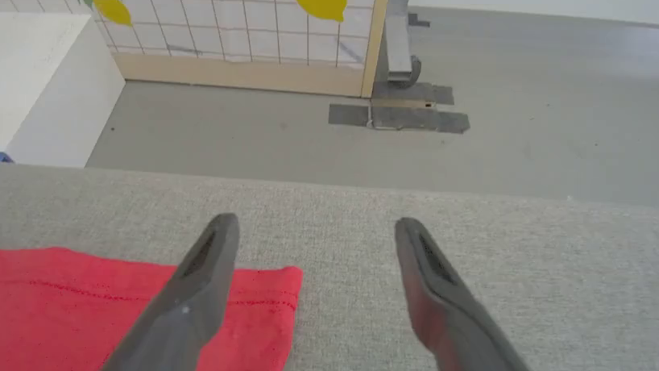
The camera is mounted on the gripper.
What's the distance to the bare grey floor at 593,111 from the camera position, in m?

0.757

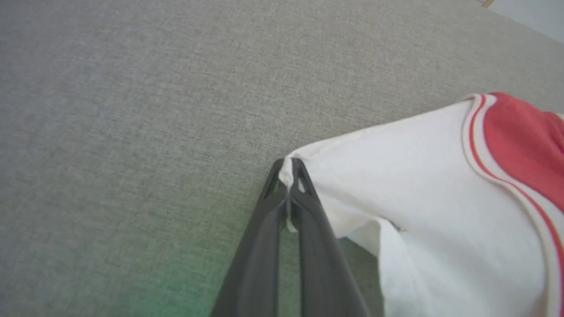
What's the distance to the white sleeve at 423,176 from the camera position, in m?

0.122

